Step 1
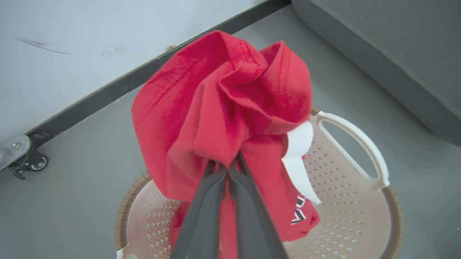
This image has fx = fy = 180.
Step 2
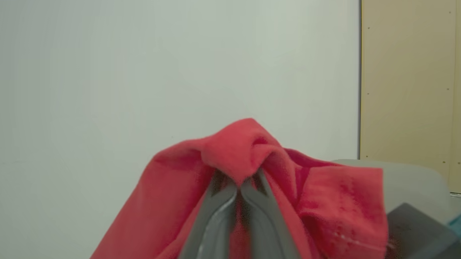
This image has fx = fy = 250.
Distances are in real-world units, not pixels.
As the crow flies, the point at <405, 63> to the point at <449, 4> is eleven inches.
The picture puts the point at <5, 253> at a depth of sixteen inches.
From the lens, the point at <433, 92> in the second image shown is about forty-one inches away.
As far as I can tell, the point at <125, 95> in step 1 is seventeen inches from the camera.
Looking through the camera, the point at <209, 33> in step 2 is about twenty-seven inches away.
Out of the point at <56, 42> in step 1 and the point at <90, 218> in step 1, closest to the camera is the point at <56, 42> in step 1.
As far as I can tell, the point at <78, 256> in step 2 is nineteen inches from the camera.
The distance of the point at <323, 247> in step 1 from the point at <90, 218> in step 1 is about sixteen inches.
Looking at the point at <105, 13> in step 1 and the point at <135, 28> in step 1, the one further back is the point at <135, 28> in step 1.
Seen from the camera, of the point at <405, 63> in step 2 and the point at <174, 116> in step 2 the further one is the point at <405, 63> in step 2.
